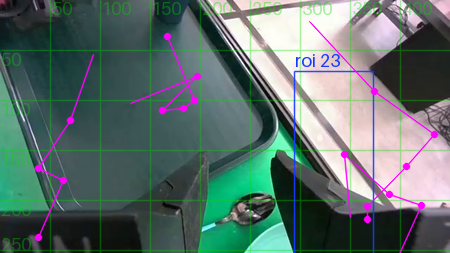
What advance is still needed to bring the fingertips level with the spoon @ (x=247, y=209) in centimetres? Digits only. 17.0
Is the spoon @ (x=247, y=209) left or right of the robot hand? right
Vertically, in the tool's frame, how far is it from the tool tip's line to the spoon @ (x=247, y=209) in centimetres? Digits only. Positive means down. +17.4
